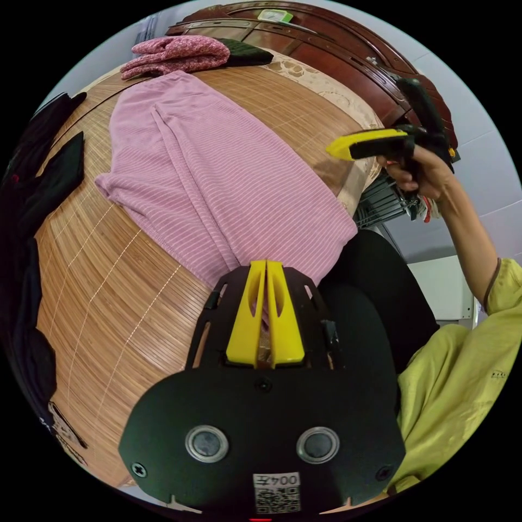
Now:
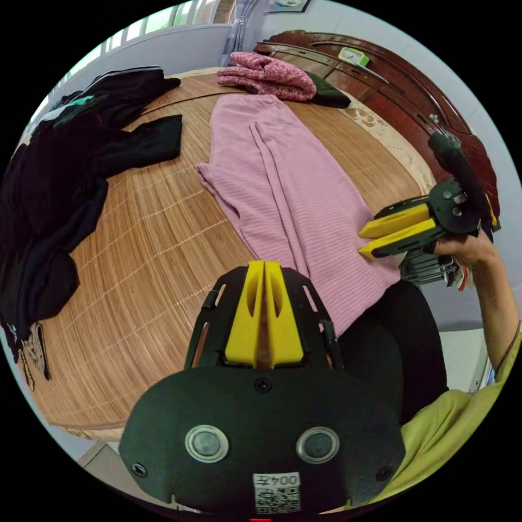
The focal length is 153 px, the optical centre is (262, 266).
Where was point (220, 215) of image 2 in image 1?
[131, 230]
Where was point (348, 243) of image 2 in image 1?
[282, 212]
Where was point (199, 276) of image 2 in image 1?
[134, 306]
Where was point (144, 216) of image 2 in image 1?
[69, 263]
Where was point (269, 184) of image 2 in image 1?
[175, 170]
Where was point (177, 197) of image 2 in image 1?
[89, 227]
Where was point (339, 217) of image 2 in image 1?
[266, 182]
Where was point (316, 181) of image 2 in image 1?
[232, 148]
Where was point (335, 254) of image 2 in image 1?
[269, 229]
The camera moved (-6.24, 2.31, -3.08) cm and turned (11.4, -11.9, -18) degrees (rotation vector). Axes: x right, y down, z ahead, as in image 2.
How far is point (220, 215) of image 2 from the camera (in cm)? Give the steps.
Match in image 1: (131, 230)
Lens distortion: too large to triangulate
Depth by eye ≈ 26.0 cm
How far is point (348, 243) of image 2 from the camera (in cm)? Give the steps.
Match in image 1: (282, 212)
Lens distortion: too large to triangulate
Depth by eye ≈ 26.1 cm
